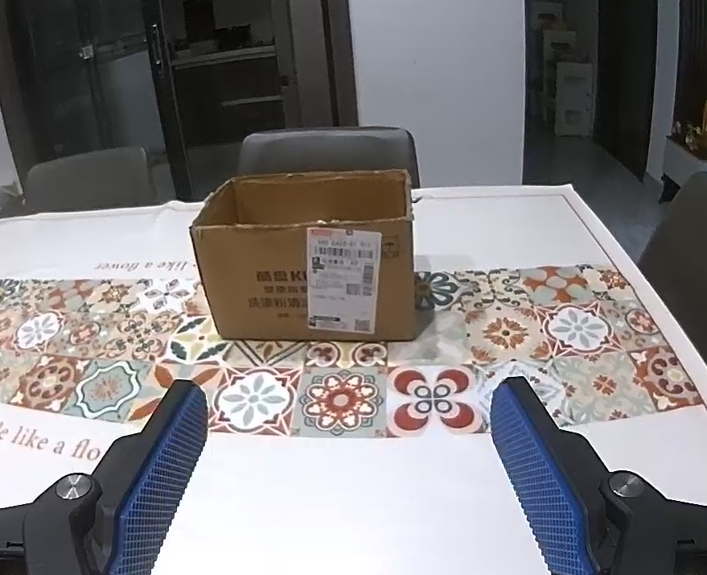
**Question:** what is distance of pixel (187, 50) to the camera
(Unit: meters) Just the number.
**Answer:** 3.498

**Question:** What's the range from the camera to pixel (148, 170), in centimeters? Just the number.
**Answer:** 100.6

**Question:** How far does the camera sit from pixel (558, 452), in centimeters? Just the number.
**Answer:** 8.7

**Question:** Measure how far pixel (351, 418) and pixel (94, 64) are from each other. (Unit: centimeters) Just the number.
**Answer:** 191.0

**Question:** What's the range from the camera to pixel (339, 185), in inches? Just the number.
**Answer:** 23.9

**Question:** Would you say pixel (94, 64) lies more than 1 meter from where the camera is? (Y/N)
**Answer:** Y

